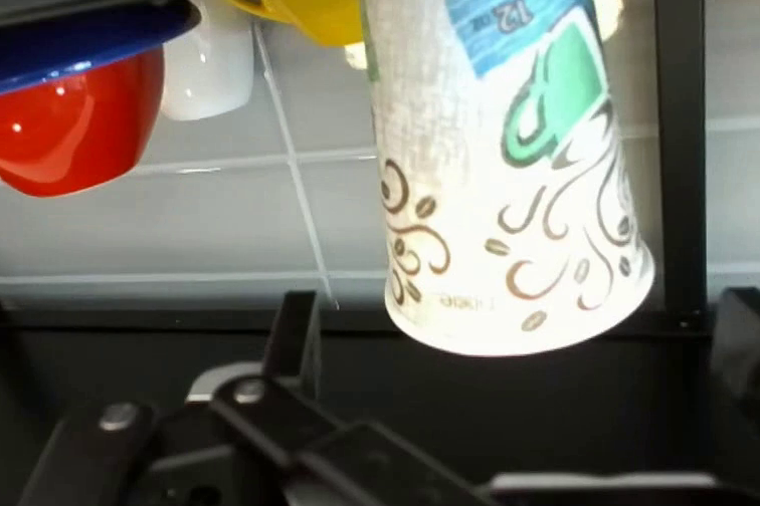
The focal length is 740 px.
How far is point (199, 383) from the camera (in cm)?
52.9
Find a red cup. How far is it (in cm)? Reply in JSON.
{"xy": [52, 136], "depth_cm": 25.5}
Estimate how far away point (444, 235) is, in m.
0.20
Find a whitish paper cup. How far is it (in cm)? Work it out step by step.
Pixel: (522, 264)
Edge pixels: (381, 172), (616, 128)
Apparent size = √((616 − 381)² + (172 − 128)²) = 239 px
Physical size ≈ 6.6 cm
Distance = focal length × physical size ÷ apparent size = 740 × 6.6 ÷ 239 = 20.4 cm
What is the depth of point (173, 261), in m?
0.65
